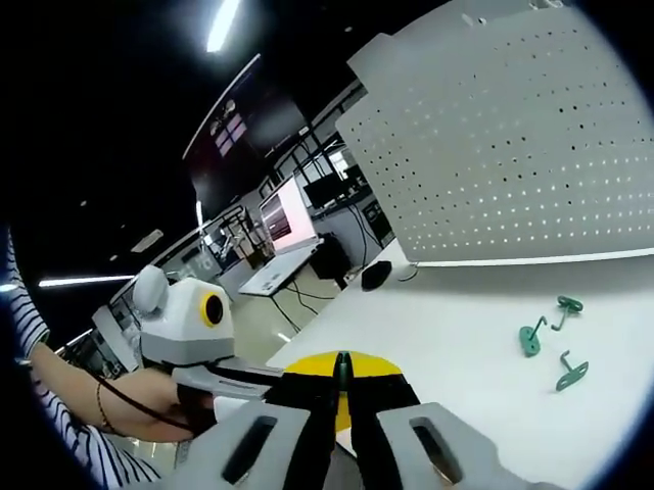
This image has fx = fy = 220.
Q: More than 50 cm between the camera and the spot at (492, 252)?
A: no
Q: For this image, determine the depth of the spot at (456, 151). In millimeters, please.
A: It's about 272 mm away.
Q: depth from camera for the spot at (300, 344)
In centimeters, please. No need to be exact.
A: Close to 45 cm.
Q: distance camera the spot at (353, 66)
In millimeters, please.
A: The spot at (353, 66) sits about 2247 mm away.
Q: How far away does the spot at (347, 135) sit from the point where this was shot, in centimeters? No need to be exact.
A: The depth is 40 cm.
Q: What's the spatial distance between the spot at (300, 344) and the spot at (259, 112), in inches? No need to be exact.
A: Roughly 26 in in a straight line.
